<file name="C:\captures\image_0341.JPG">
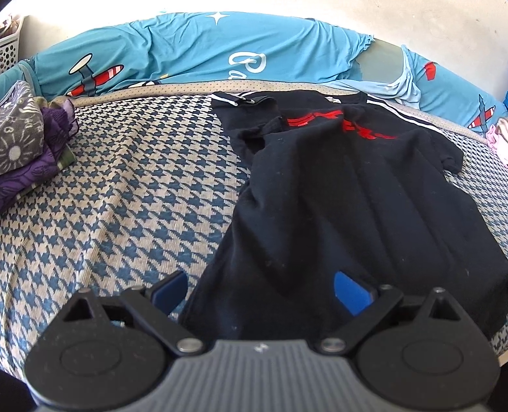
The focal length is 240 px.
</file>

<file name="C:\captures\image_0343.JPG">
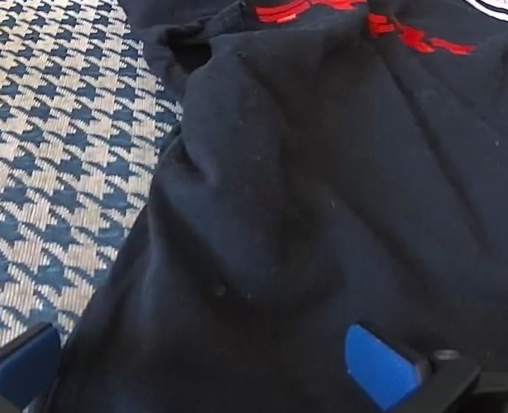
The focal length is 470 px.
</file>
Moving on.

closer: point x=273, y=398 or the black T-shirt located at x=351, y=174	point x=273, y=398
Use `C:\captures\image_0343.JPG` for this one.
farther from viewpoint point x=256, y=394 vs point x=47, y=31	point x=47, y=31
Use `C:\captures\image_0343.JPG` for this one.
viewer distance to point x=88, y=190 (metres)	0.216
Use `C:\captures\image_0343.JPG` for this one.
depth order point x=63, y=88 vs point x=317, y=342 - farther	point x=63, y=88
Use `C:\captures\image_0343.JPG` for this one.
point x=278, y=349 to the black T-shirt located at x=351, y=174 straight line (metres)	0.100
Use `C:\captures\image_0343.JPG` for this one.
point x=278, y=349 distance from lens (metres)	0.165
